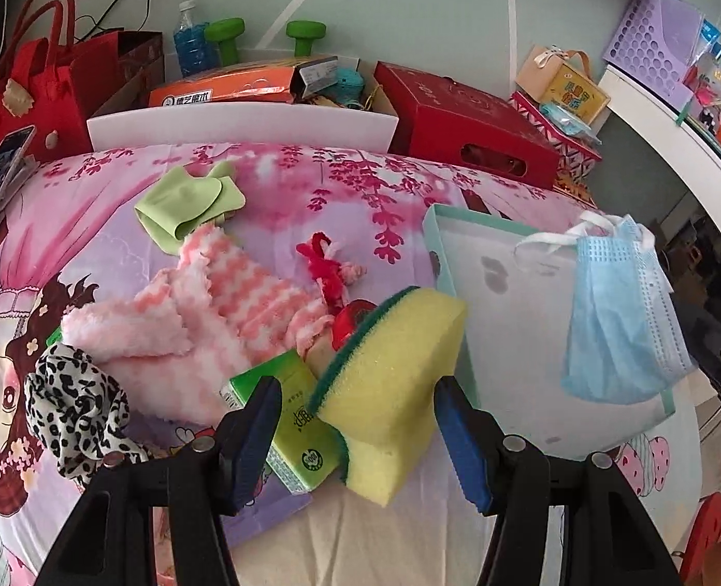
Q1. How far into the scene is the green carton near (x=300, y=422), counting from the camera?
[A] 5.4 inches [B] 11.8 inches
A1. [A]

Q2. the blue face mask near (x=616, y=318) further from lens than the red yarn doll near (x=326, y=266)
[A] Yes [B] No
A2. [B]

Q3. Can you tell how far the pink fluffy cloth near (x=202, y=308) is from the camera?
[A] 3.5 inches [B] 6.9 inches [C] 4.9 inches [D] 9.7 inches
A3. [B]

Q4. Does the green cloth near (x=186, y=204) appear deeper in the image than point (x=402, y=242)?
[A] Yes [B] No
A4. [B]

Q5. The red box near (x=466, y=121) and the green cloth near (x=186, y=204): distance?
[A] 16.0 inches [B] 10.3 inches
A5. [A]

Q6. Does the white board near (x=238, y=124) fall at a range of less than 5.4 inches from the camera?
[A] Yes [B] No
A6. [B]

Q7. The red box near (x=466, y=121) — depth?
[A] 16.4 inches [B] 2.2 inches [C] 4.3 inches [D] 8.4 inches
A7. [A]

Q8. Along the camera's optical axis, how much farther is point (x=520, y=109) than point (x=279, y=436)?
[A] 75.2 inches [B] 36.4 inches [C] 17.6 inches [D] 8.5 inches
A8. [C]

